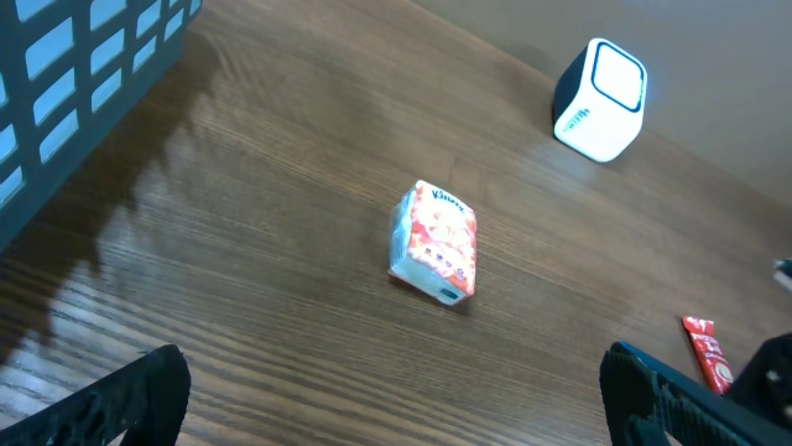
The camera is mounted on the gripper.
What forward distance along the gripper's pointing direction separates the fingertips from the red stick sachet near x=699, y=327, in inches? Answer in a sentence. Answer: The forward distance from the fingertips along the tool axis to the red stick sachet near x=699, y=327 is 8.5 inches.
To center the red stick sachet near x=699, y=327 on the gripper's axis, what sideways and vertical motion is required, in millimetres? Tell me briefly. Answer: You'd move 279 millimetres right and 175 millimetres down.
